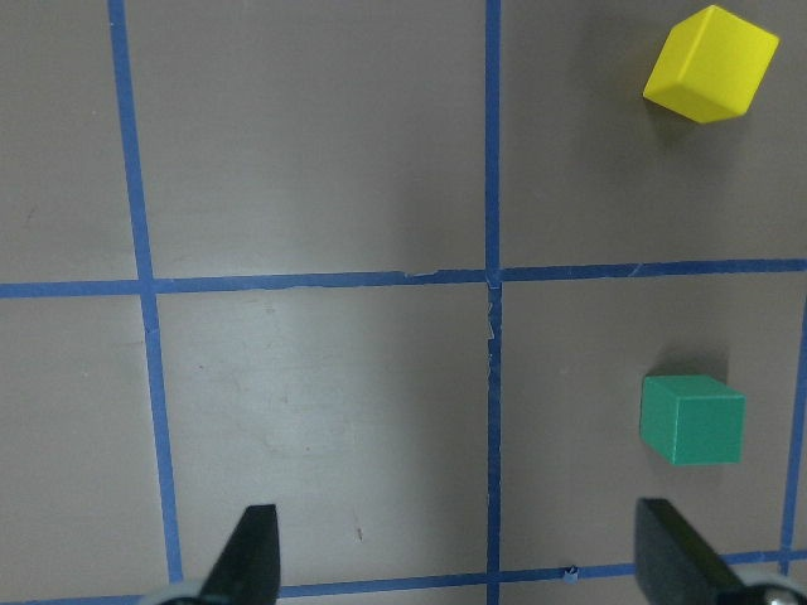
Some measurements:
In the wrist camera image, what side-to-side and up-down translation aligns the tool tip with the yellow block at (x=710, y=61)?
right: 16.9 cm / up: 18.2 cm
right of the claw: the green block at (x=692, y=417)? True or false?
true
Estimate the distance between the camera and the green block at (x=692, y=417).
~39.3 cm
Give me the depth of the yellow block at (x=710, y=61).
~35.2 cm
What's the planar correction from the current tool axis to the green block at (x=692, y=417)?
right: 17.8 cm / down: 4.5 cm
